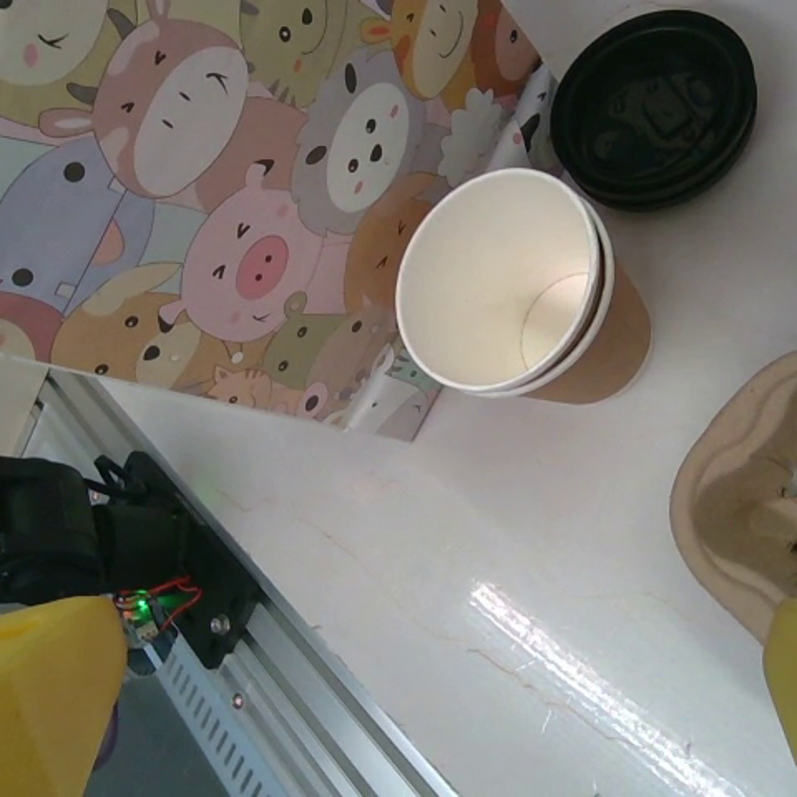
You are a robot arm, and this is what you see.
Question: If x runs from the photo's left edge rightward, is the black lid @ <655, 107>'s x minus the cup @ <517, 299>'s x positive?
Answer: yes

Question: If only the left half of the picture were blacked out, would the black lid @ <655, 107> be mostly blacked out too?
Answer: no

